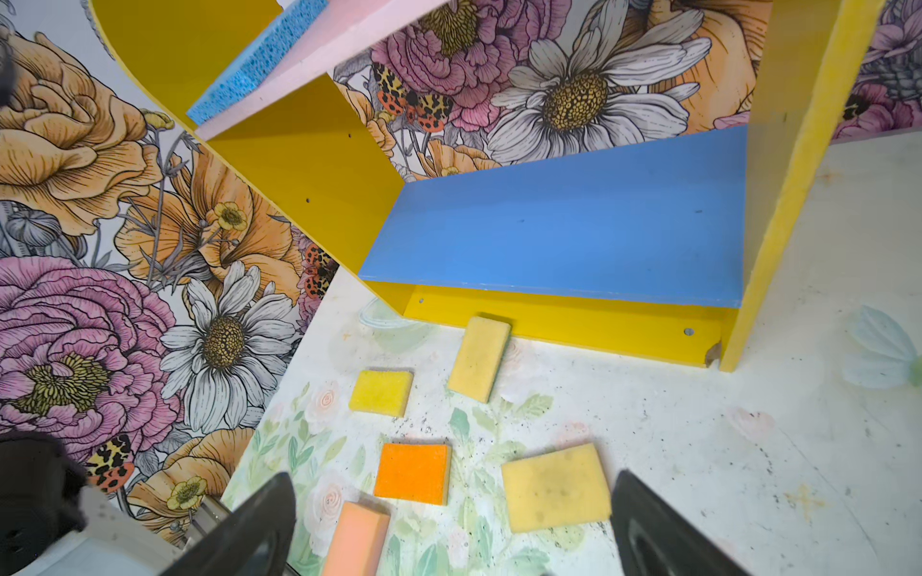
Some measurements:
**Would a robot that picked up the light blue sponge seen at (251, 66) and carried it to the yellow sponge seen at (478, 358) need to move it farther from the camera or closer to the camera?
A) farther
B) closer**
A

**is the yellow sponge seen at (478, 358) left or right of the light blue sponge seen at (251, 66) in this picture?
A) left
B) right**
B

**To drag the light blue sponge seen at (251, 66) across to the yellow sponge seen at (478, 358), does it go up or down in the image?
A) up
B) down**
B

